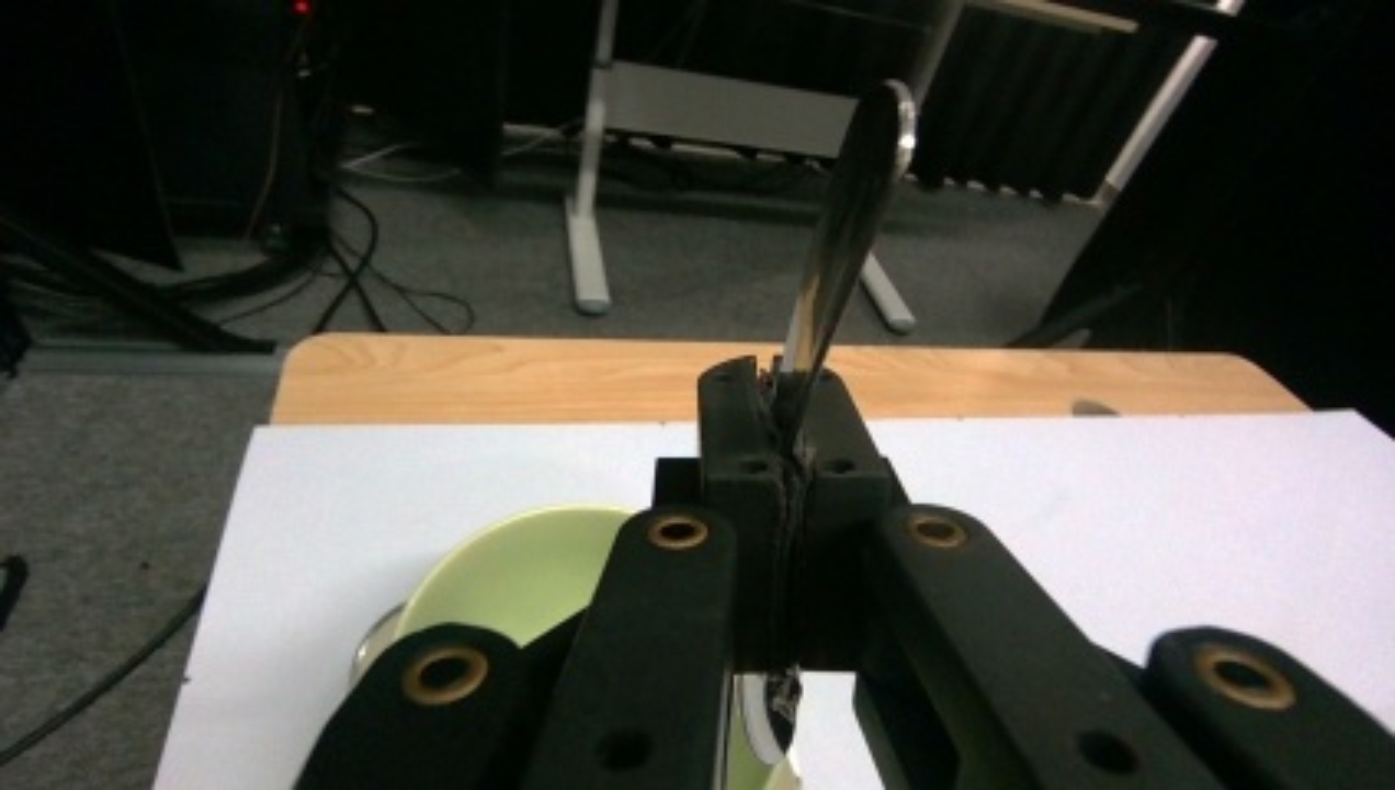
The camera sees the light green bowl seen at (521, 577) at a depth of 254 mm.
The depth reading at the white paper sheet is 451 mm.
